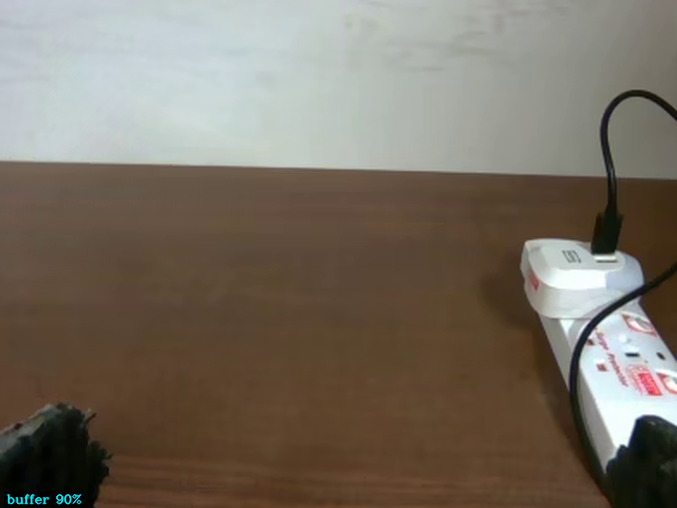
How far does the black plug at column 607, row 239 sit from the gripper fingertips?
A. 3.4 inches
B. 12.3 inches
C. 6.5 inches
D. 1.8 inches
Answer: B. 12.3 inches
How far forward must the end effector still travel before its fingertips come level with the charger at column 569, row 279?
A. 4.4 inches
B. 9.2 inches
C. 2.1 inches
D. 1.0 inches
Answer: B. 9.2 inches
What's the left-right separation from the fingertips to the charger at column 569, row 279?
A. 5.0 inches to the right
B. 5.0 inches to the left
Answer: A. 5.0 inches to the right
